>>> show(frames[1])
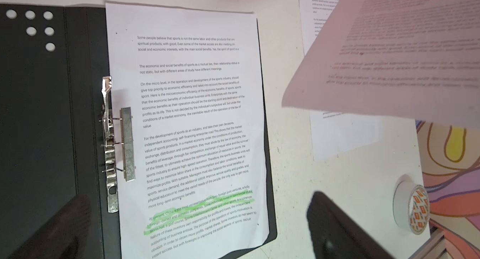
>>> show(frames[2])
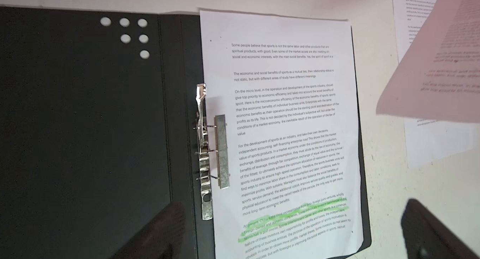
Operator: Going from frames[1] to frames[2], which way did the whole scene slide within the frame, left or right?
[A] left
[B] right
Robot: [B] right
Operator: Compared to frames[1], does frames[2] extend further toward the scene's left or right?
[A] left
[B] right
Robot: [A] left
